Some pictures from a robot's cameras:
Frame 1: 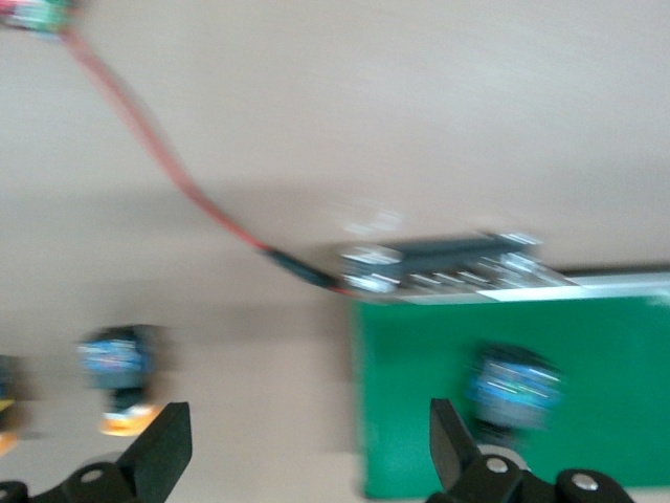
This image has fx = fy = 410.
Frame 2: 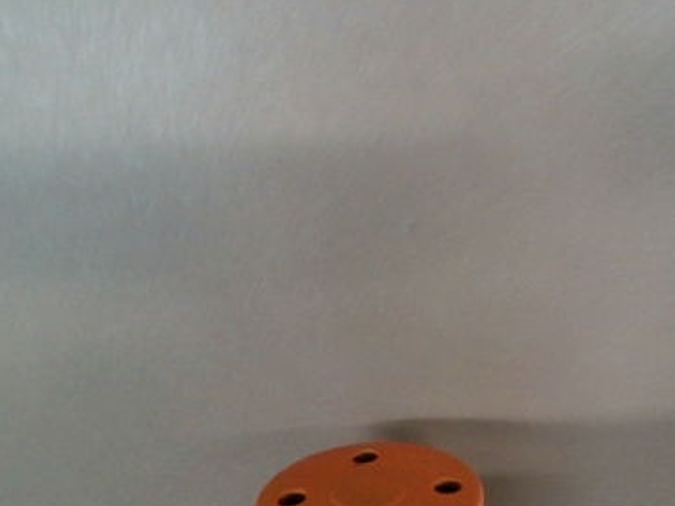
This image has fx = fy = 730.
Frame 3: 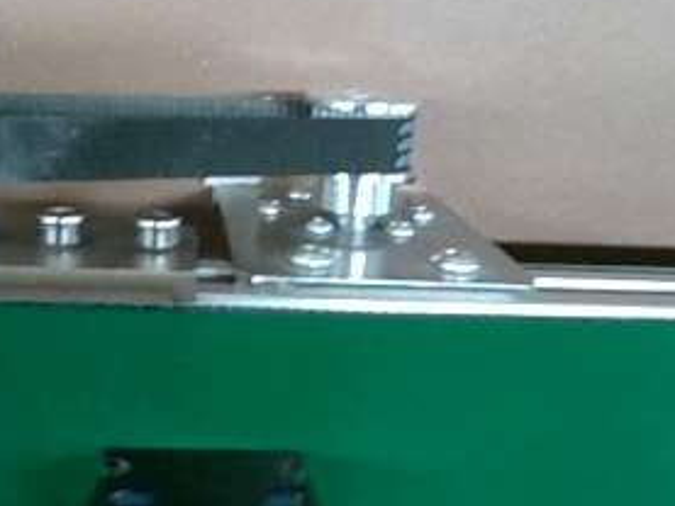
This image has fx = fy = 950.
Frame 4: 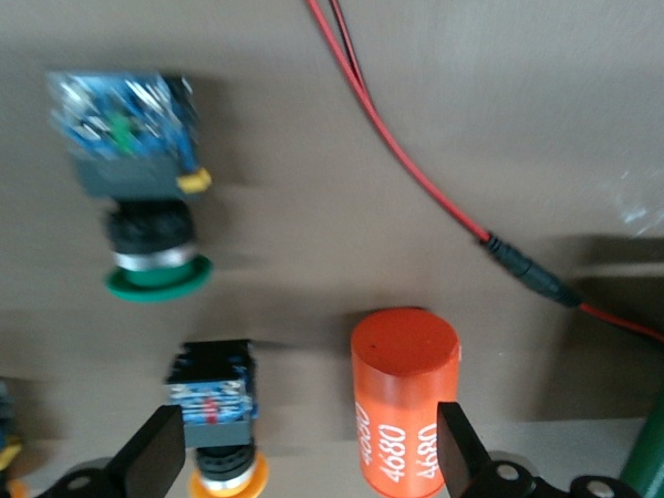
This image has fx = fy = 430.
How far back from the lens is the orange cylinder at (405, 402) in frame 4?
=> 0.172 m.
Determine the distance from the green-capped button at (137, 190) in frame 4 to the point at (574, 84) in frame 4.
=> 0.165 m.
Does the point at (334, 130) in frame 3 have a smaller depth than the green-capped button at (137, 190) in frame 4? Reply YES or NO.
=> NO.
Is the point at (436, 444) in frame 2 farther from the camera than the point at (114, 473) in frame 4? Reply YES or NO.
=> YES.
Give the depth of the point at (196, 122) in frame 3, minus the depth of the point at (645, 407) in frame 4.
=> -0.080 m.
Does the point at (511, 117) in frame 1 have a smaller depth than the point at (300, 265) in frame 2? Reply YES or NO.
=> NO.
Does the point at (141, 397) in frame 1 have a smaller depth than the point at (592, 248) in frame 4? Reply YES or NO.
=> NO.
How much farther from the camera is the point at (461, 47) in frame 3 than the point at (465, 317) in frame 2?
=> 0.048 m.
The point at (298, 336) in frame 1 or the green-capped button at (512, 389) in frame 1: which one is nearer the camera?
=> The green-capped button at (512, 389) in frame 1.
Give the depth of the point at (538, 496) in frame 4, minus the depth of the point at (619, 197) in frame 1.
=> -0.193 m.
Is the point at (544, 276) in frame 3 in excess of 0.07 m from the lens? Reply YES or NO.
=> YES.
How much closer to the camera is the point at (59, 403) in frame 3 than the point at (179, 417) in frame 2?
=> 0.038 m.
